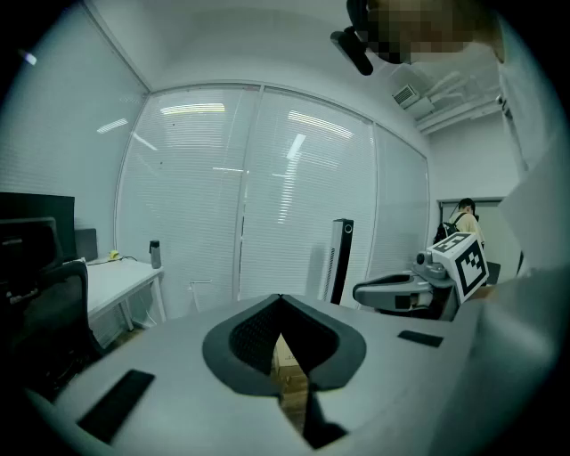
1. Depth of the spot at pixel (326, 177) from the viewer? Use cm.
about 100.9 centimetres
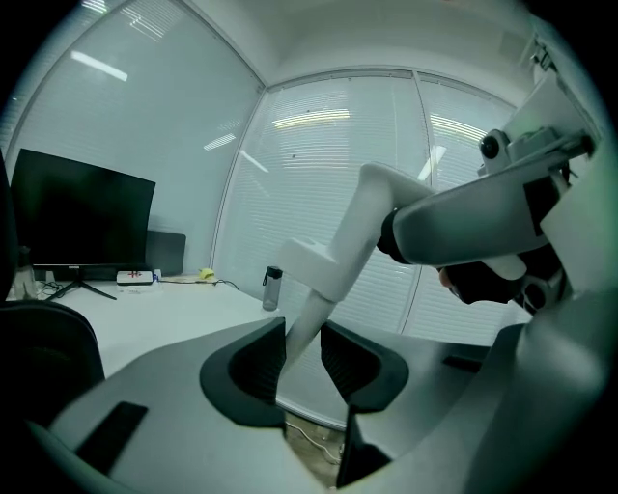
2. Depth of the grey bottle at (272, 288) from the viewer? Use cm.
about 63.6 centimetres
